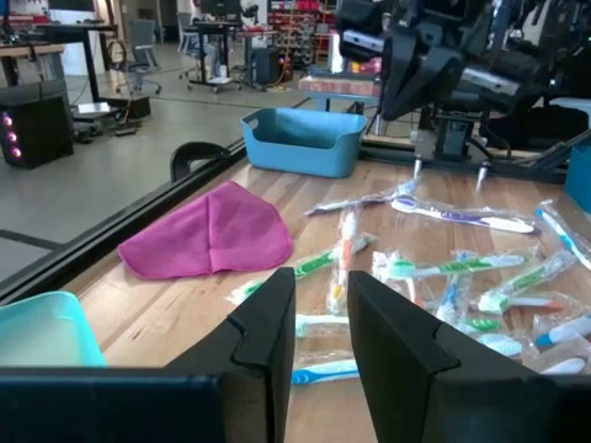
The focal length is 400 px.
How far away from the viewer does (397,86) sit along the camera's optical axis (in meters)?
0.366

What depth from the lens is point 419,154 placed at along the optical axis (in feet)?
2.390

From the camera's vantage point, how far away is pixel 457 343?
0.067 m

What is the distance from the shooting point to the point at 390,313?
79mm

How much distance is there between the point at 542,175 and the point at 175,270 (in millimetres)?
619

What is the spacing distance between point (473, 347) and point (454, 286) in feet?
1.102

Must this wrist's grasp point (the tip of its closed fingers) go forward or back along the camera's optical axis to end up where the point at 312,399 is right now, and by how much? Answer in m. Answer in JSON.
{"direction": "forward", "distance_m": 0.164}

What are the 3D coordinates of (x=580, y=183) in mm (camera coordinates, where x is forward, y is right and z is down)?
(596, 421, -55)

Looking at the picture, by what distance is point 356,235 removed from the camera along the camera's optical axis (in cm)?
48.7

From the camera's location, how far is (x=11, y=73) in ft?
10.880

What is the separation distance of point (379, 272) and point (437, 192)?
11.69 inches

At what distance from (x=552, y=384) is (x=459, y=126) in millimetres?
728

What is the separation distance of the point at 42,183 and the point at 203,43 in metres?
3.215

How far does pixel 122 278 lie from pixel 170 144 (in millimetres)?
3677

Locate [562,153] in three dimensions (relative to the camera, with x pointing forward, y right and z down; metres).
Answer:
(0.662, 0.438, -0.112)

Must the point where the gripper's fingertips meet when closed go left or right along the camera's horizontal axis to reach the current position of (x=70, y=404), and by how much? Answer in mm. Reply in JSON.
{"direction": "left", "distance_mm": 27}

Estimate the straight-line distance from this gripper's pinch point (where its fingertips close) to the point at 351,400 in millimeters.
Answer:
197

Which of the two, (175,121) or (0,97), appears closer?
(0,97)

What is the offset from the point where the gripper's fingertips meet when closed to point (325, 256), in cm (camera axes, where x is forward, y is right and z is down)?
(32.2, 2.5, 1.8)

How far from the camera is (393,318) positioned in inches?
3.01

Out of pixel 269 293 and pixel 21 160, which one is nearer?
pixel 269 293

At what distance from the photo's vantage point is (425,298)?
1.207 ft

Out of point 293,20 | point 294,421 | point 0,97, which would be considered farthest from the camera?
point 293,20

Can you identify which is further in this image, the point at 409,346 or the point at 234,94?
the point at 234,94

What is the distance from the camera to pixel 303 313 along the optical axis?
35.5cm

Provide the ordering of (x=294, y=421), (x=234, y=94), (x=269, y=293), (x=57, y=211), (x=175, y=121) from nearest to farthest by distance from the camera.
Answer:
(x=269, y=293) → (x=294, y=421) → (x=57, y=211) → (x=175, y=121) → (x=234, y=94)

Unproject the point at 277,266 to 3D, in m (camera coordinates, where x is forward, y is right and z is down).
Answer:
(0.424, -0.019, 0.048)
